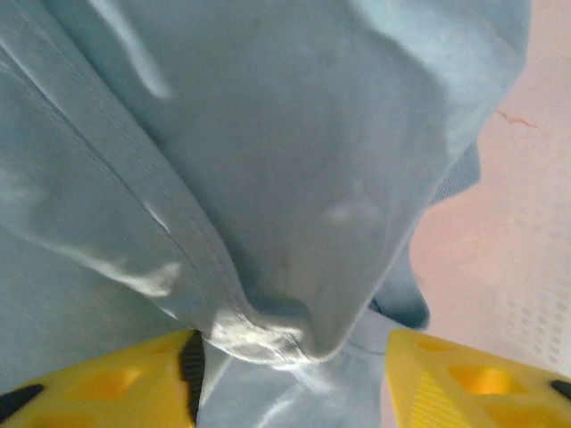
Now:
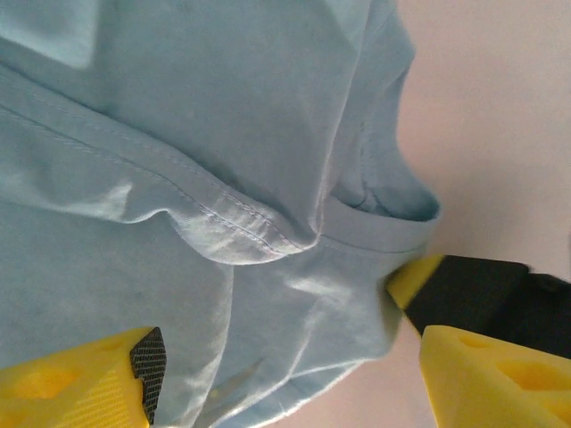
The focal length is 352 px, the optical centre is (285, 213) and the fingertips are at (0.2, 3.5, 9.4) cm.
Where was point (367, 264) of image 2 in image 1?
[354, 362]
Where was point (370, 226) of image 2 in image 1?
[367, 325]
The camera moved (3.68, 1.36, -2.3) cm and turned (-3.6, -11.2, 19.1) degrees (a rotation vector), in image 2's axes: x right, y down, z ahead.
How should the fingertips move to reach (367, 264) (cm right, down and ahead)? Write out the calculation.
In image 1: (354, 362)
Lens distortion: small
With the camera's turn undone = (354, 362) rotated by (3.6, 11.2, -19.1) degrees = (471, 303)
Disparity in x = 471 − 367 = 104 px
Pixels from centre = 471 − 285 = 186 px
Depth = (focal length × move right − pixels from centre × move ahead) / disparity = (352 × 3.68 − 186 × (-2.3)) / 104 = (1295.36 − (-427.8)) / 104 = 1723.16 / 104 = 16.6 cm
Right of the camera = (x − centre x) × depth / focal length = (367 − 285) × 16.6 / 352 = 3.9 cm
Down from the camera = (y − centre y) × depth / focal length = (264 − 213) × 16.6 / 352 = 2.4 cm
From the fingertips = (right, down, depth) − fingertips = (3.9, 2.4, 16.6) − (0.2, 3.5, 9.4) = (3.7, -1.1, 7.2) cm
Between the fingers? no
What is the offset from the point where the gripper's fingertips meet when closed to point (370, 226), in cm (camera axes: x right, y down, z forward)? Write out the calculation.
In image 1: (367, 325)
Lens distortion: small
With the camera's turn undone = (367, 325) rotated by (3.6, 11.2, -19.1) degrees = (472, 263)
Disparity in x = 472 − 370 = 102 px
Pixels from centre = 472 − 285 = 187 px
Depth = (focal length × move right − pixels from centre × move ahead) / disparity = (352 × 3.68 − 187 × (-2.3)) / 102 = (1295.36 − (-430.1)) / 102 = 1725.46 / 102 = 16.9 cm
Right of the camera = (x − centre x) × depth / focal length = (370 − 285) × 16.9 / 352 = 4.1 cm
Down from the camera = (y − centre y) × depth / focal length = (226 − 213) × 16.9 / 352 = 0.6 cm
From the fingertips = (right, down, depth) − fingertips = (4.1, 0.6, 16.9) − (0.2, 3.5, 9.4) = (3.9, -2.9, 7.5) cm
Between the fingers? no
